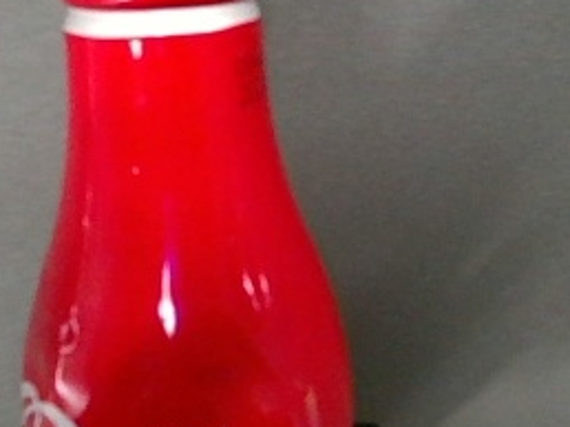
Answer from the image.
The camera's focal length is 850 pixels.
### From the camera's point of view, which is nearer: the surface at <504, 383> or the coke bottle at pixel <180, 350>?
The coke bottle at pixel <180, 350>

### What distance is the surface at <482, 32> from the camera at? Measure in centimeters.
14.9 cm

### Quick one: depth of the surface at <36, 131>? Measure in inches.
5.9 in

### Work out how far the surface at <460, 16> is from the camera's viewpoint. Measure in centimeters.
14.8 cm

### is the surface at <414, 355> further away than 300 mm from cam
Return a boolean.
False

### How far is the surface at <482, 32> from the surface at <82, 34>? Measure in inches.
3.0 in

